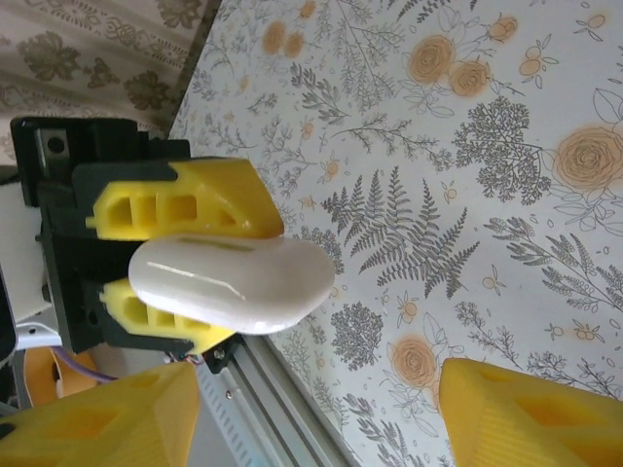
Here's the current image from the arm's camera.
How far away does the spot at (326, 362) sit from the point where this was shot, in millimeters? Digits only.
372
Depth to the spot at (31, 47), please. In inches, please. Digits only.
19.8
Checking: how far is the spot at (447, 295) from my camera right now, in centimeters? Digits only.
29.7
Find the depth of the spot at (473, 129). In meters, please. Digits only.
0.291
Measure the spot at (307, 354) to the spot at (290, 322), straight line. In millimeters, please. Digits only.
302
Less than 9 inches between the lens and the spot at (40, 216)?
yes
